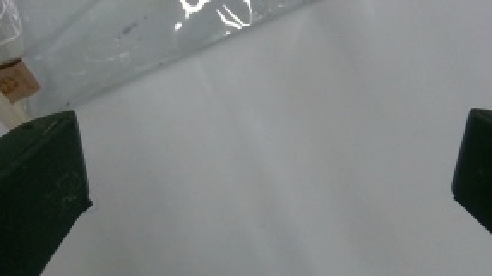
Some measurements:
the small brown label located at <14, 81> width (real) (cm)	1.8
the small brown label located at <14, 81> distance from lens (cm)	19.4
